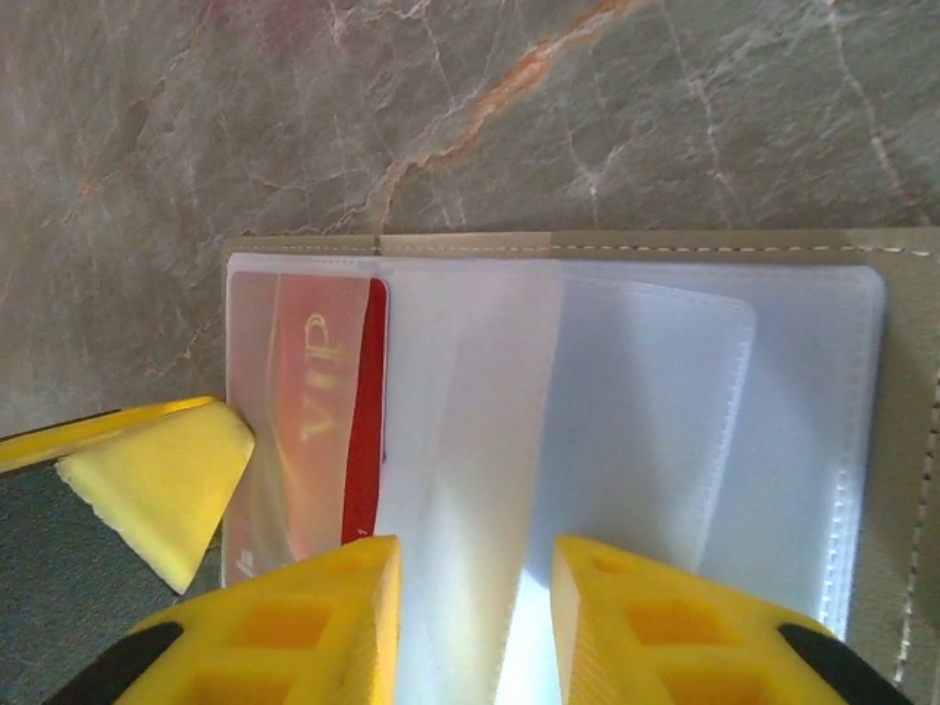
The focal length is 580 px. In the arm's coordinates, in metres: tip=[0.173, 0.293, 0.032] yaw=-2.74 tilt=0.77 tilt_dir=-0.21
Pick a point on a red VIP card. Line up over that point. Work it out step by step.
Red VIP card: pixel (331, 397)
Where the gripper would land: (515, 543)
Gap right in the picture ≈ -0.044 m
Gap up in the picture ≈ 0.023 m
Picture right, in the arm's axes = (cos(yaw), sin(yaw)) = (cos(-2.74), sin(-2.74)) = (-0.920, -0.391)
Picture up, in the arm's axes = (-sin(yaw), cos(yaw)) = (0.391, -0.920)
Move = gap right * picture right + gap up * picture up = -0.044 * (-0.920, -0.391) + 0.023 * (0.391, -0.920) = (0.049, -0.004) m
Goal = tip + move = (0.173, 0.293) + (0.049, -0.004) = (0.222, 0.289) m
Distance to move = sqrt(0.049^2 + (-0.004)^2) = 0.049 m
Lined up before moving (within 0.02 m)? 0.049 >= 0.02, so no
